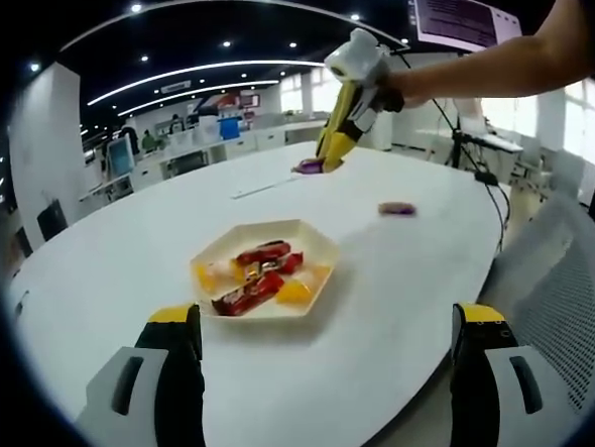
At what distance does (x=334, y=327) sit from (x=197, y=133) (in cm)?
258.1

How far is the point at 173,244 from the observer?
40.0 cm

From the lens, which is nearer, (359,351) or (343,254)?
(359,351)

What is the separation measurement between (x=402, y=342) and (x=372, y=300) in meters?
0.069

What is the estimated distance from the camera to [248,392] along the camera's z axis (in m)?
0.153

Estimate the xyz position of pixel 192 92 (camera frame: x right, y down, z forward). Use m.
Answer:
(-3.380, -3.939, 5.061)

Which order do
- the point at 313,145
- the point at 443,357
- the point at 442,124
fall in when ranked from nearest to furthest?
1. the point at 443,357
2. the point at 313,145
3. the point at 442,124

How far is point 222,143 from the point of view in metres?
2.262

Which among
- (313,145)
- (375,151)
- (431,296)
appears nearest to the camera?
(431,296)

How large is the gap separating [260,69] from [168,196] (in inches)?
252.98

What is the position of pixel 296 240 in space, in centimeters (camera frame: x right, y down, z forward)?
(-0.1, 2.9, 35.9)

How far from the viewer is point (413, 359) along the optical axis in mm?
157

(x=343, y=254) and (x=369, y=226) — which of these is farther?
(x=369, y=226)

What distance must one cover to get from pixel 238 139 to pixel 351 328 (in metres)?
2.527

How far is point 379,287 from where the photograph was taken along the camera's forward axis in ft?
0.835

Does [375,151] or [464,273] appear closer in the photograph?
[464,273]

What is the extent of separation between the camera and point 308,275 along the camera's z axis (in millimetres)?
255

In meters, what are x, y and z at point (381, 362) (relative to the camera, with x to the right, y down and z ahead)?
(0.078, 0.138, 0.164)

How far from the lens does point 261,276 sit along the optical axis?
0.888 feet

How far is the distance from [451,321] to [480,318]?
0.163 meters

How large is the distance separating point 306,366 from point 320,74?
258.73 inches

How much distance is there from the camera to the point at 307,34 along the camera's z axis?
3294mm

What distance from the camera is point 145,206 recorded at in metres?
0.651
